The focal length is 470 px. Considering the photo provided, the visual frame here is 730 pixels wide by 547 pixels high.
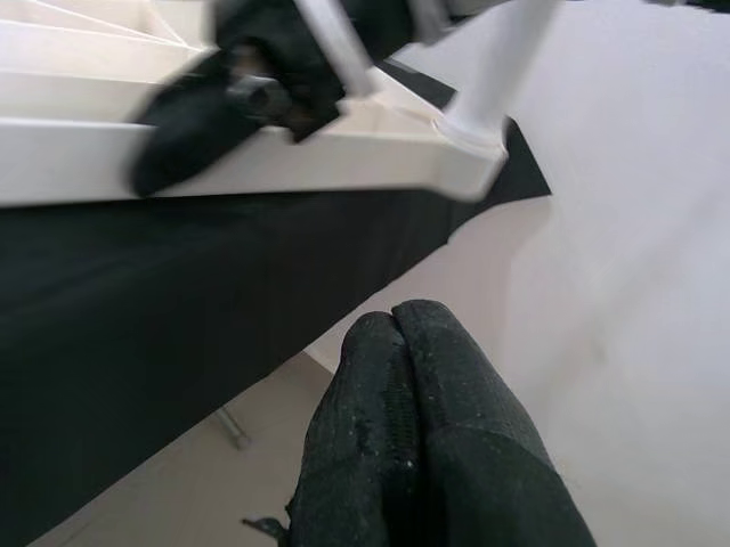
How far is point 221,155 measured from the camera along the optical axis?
0.684ft

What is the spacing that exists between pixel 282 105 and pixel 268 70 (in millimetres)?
15

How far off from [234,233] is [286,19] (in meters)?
0.117

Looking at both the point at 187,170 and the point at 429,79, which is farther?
the point at 429,79

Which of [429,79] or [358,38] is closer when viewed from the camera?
[358,38]

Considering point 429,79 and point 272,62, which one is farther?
point 429,79

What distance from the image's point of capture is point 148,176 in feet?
0.709

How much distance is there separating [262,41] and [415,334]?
13.9 cm

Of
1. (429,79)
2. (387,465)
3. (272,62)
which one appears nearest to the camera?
(387,465)

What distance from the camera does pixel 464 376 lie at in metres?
0.067

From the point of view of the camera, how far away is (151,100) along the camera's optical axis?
0.204 metres

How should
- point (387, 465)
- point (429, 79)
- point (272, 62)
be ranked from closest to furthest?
1. point (387, 465)
2. point (272, 62)
3. point (429, 79)

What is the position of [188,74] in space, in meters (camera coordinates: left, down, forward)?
(0.073, -0.083, 0.190)

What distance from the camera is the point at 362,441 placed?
0.198ft

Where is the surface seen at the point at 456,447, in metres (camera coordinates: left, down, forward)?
(-0.012, 0.022, 0.059)

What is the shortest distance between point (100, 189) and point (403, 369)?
0.654ft

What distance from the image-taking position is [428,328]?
7.7 cm

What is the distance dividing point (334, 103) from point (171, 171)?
0.082 meters

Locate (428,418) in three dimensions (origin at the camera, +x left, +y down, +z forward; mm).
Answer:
(-8, 20, 62)

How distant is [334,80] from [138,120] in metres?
0.094

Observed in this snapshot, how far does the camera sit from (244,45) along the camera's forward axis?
172 millimetres

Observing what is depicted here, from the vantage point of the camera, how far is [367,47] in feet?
0.590

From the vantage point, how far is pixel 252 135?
0.200 meters
